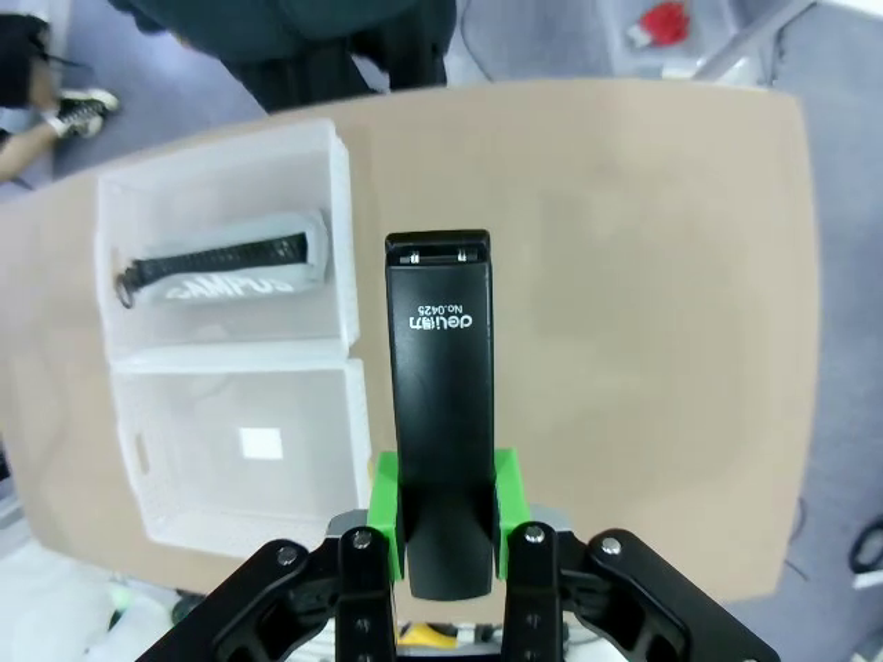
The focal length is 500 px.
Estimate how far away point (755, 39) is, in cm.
70.1
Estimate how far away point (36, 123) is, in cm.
122.0
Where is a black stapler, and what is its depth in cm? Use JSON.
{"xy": [438, 402], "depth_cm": 12.1}
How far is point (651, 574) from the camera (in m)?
0.090
